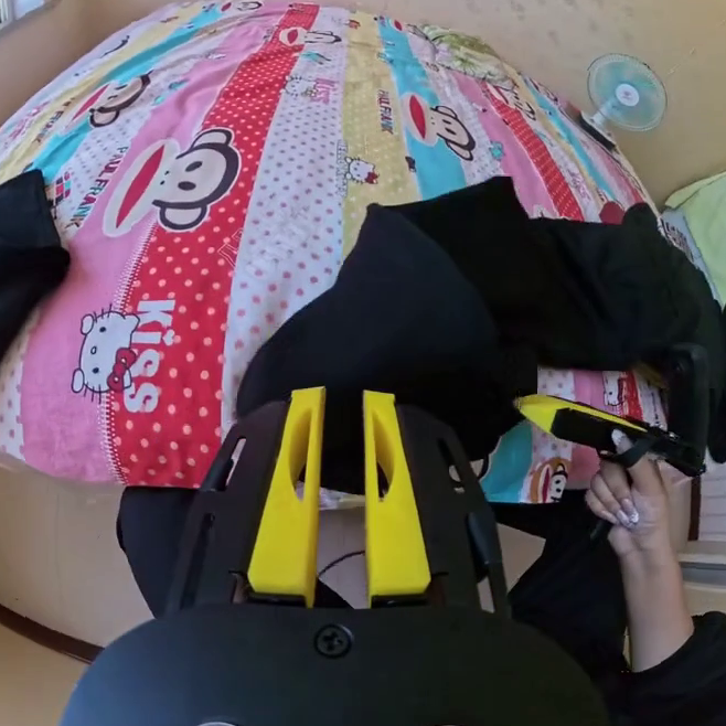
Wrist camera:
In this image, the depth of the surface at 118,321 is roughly 23.7 cm.
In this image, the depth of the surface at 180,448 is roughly 23.2 cm.
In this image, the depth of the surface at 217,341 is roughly 25.8 cm.
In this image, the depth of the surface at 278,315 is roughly 28.0 cm.
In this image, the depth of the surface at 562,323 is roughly 35.7 cm.
